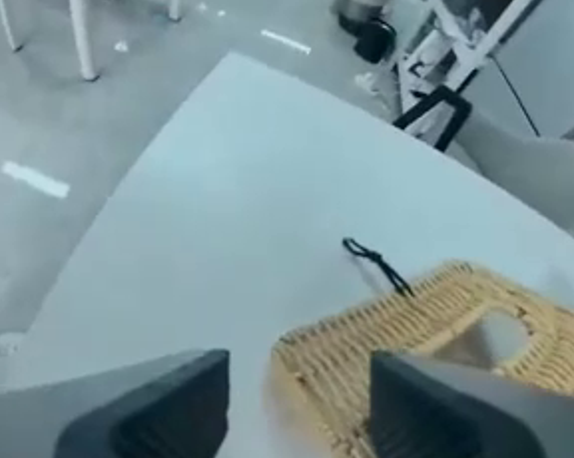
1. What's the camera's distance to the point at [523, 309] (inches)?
About 6.4 inches.
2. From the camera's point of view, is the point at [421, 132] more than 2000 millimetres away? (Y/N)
N
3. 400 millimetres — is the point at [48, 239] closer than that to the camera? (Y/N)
N
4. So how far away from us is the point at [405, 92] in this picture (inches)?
Around 60.7 inches.
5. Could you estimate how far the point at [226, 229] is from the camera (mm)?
Maybe 190 millimetres.
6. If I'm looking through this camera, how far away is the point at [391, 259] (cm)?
21.8 centimetres.
